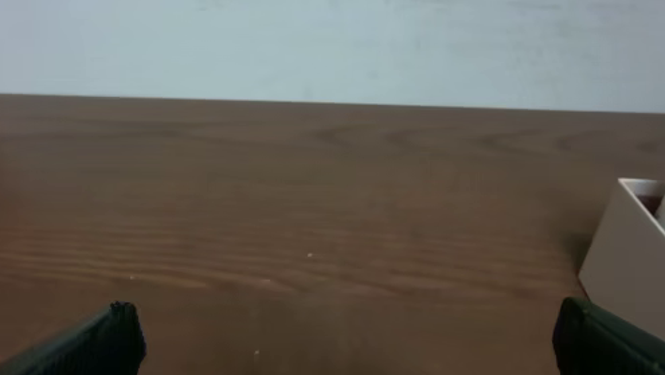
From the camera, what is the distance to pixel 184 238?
0.37 m

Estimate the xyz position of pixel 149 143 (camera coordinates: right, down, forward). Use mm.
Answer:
(-213, -52, 509)

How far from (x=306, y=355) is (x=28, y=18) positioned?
57.6 centimetres

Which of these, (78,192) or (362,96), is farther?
(362,96)

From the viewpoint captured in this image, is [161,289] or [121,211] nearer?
[161,289]

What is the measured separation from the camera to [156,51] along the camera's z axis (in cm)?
58.1

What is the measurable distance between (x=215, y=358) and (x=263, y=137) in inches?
11.76

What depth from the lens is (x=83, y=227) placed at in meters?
0.38

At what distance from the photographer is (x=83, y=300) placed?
0.32 meters

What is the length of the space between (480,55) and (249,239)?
0.39 metres

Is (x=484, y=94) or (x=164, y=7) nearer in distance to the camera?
(x=164, y=7)

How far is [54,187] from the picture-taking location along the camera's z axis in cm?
43.3

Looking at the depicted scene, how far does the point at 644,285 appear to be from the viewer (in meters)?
0.25

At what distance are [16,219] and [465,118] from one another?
50.9 cm

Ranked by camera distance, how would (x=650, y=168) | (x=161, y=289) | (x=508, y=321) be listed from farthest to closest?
1. (x=650, y=168)
2. (x=161, y=289)
3. (x=508, y=321)

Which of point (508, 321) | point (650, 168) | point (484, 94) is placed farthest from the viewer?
point (484, 94)

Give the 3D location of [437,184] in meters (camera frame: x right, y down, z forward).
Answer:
(0.107, -0.003, 0.444)

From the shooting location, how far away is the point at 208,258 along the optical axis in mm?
351

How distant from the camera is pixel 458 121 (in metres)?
0.57

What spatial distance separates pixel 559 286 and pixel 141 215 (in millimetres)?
354

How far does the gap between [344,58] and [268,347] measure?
1.322 ft

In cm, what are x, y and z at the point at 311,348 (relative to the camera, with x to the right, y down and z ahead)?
(-1.4, 10.3, 28.3)

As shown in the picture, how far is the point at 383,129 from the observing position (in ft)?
1.79
